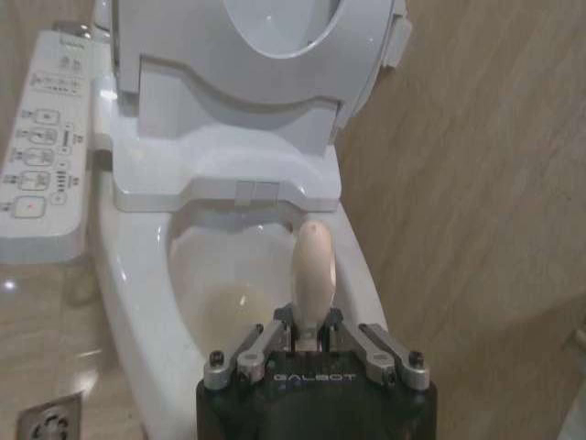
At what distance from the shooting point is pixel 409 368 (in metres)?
0.129

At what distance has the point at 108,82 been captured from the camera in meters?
0.405

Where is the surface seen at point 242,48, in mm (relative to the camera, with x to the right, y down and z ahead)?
(-70, -178, 396)

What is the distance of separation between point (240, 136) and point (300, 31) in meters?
0.156

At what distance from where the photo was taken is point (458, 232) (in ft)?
2.213

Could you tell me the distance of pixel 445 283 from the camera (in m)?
0.714

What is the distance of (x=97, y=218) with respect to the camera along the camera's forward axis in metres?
0.390

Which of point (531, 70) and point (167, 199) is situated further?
point (531, 70)

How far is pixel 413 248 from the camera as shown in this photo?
2.575 feet

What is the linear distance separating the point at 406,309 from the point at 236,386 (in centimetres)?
78.3

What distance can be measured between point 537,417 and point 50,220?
31.50 inches

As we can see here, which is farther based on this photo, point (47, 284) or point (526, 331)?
point (47, 284)

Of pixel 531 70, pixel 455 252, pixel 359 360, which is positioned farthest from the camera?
pixel 455 252

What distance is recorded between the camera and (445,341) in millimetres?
737

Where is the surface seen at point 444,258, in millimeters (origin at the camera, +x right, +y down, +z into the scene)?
(361, 58, 711)

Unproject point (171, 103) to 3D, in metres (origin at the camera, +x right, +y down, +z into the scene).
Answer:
(-0.172, -0.129, 0.414)

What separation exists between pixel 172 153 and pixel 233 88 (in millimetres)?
114

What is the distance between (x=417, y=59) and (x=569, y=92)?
322 millimetres

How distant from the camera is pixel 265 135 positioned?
0.521 meters

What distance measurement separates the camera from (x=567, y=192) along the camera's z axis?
0.508 metres

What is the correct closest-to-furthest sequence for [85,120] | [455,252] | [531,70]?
[85,120] → [531,70] → [455,252]

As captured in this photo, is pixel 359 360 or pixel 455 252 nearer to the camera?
pixel 359 360

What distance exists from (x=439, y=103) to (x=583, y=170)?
28.5cm
